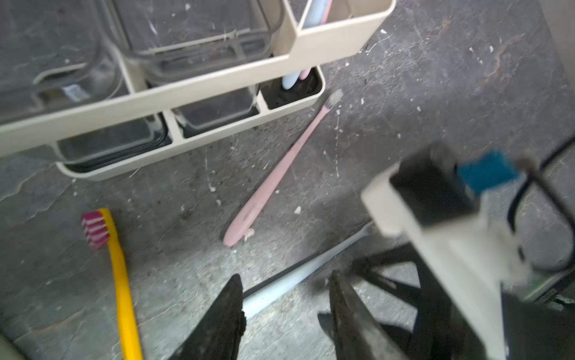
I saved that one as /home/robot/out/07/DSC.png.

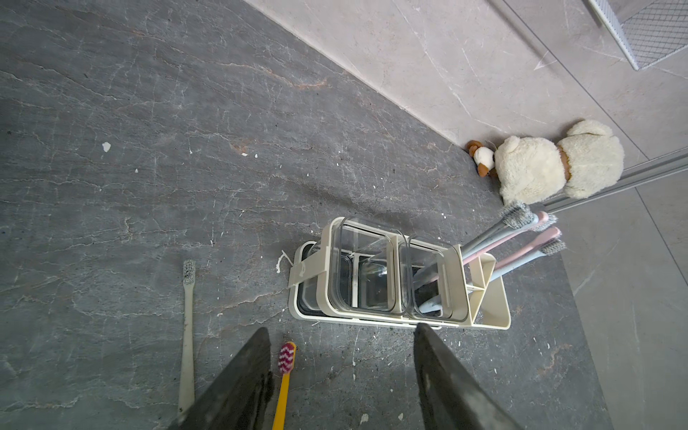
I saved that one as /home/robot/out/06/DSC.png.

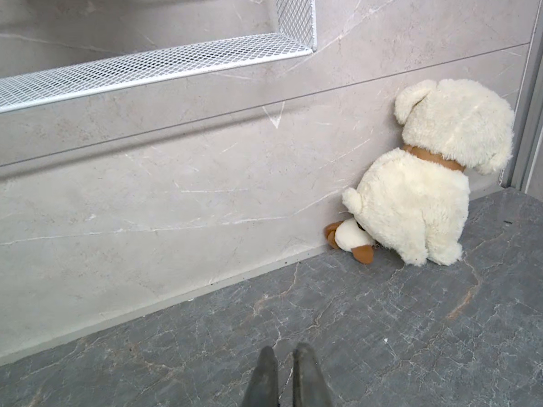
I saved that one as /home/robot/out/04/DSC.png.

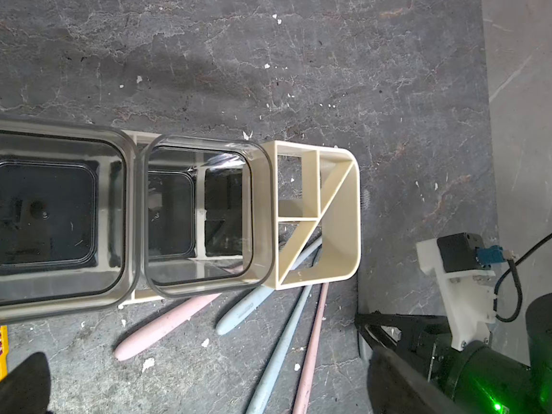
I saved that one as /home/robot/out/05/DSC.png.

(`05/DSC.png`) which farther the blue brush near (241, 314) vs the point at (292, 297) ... The point at (292, 297).
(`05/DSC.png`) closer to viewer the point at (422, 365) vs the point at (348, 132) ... The point at (422, 365).
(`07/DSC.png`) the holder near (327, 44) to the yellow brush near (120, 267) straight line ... 20.7 cm.
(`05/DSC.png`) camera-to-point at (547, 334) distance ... 23.3 cm.
